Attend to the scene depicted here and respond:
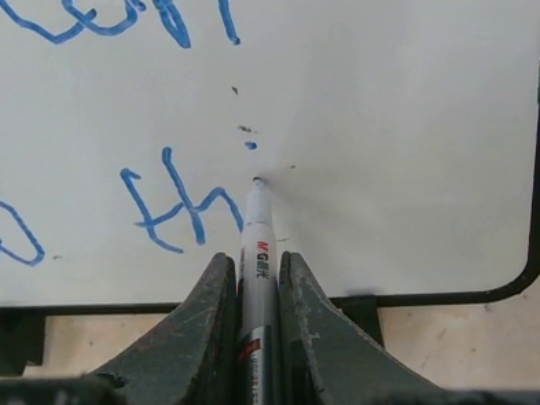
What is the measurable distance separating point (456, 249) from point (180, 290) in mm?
105

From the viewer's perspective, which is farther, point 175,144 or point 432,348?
point 432,348

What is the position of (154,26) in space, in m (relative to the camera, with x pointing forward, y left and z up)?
(0.167, 0.033, 0.050)

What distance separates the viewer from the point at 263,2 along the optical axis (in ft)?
0.517

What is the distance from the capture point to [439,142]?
0.177 m

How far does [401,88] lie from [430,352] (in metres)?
0.123

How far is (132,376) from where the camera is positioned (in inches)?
2.86

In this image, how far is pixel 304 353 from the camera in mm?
84

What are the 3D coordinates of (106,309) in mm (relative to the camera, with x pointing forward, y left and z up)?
(248, 67, -44)

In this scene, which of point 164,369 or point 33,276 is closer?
point 164,369

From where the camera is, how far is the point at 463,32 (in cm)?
15.4

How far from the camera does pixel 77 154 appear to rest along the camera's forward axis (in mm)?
200

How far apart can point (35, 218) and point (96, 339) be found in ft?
0.252

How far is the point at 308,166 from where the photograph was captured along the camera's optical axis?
189mm

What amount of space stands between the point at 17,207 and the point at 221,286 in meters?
0.135

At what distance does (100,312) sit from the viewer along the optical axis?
25.1 centimetres

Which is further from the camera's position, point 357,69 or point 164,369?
point 357,69

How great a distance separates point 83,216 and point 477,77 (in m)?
0.143

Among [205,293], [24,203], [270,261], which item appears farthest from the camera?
[24,203]

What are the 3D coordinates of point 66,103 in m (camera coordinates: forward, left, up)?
(0.188, 0.064, 0.031)

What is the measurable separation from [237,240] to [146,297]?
0.167 ft

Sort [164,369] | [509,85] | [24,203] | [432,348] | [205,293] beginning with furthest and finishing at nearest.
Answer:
[432,348]
[24,203]
[509,85]
[205,293]
[164,369]

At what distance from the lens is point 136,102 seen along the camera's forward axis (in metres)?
0.184
